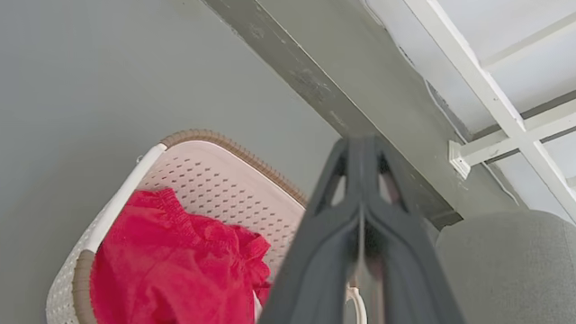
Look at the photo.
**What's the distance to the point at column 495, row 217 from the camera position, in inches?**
27.2 in

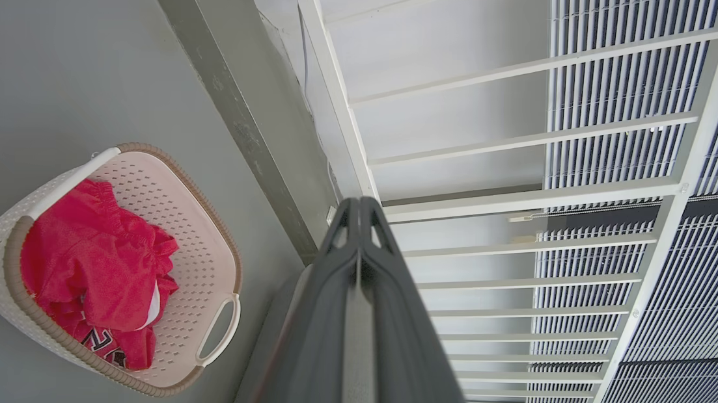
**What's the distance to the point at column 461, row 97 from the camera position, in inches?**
38.5 in

